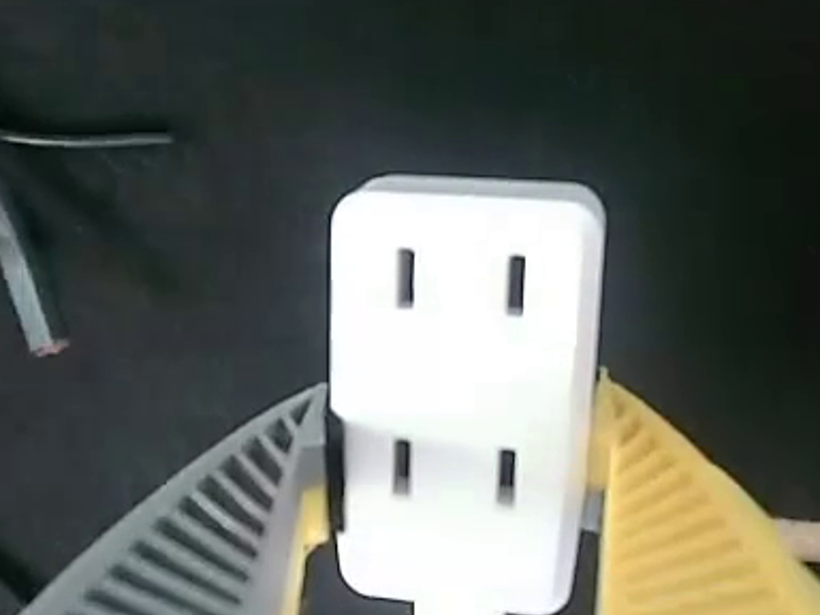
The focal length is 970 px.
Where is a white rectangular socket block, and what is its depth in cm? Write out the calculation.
Position in the image: (466, 280)
Edge pixels: (331, 404), (589, 413)
Apparent size = sqrt((589 - 331)^2 + (413 - 404)^2) = 258 px
Real size ≈ 3.2 cm
Distance from the camera = focal length * real size / apparent size = 970 * 3.2 / 258 = 12.0 cm
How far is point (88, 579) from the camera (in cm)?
9.1
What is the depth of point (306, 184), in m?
0.181
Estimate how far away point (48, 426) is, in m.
0.199
